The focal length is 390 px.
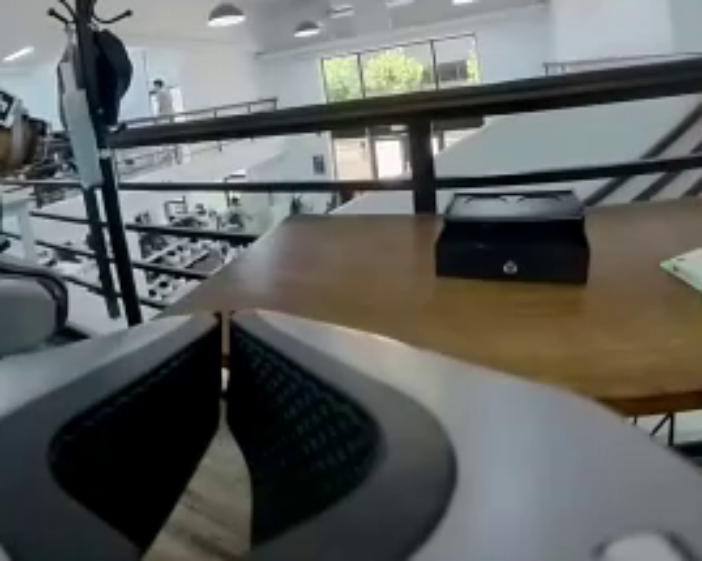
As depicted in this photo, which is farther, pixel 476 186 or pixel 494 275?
pixel 476 186

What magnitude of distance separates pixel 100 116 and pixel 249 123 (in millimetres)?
426

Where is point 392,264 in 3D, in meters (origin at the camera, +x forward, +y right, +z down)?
(0.776, 0.078, -0.028)

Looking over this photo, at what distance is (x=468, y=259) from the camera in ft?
2.229

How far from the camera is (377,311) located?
2.079 ft

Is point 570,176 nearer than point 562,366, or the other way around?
point 562,366

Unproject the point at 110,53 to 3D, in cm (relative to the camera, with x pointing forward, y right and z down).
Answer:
(77.2, -61.3, -56.2)

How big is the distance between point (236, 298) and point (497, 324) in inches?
15.85

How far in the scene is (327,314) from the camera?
63.3 cm

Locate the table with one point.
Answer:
(549, 327)

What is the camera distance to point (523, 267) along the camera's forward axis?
650 millimetres

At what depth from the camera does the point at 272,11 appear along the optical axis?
517.1cm

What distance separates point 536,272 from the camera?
0.645 metres

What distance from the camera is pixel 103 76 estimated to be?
784mm

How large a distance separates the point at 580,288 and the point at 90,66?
3.785 feet

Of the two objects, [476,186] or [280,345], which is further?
[476,186]

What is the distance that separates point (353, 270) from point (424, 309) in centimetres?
17.9

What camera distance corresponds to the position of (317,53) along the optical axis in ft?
18.421
